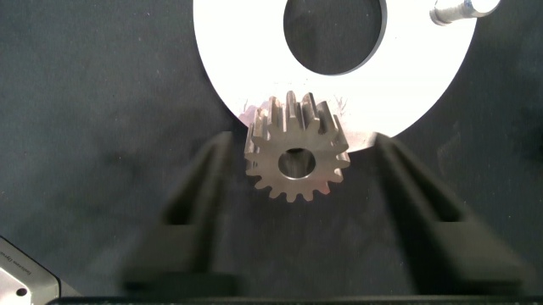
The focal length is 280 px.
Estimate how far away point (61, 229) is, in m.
0.185
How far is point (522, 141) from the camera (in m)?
0.161
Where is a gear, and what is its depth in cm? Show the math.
Position in the image: (297, 145)
Edges: (244, 150), (346, 142)
Apparent size = √((346 - 244)² + (150 - 142)²) = 102 px
Actual size ≈ 4.0 cm
Distance from the camera = focal length × actual size / apparent size = 280 × 4.0 / 102 = 11.0 cm
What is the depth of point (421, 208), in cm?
8.1
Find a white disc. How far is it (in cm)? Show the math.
Position in the image: (379, 97)
Edges: (209, 75), (454, 75)
Apparent size = 454 - 209 = 245 px
Actual size ≈ 12.6 cm
Distance from the camera = focal length × actual size / apparent size = 280 × 12.6 / 245 = 14.4 cm
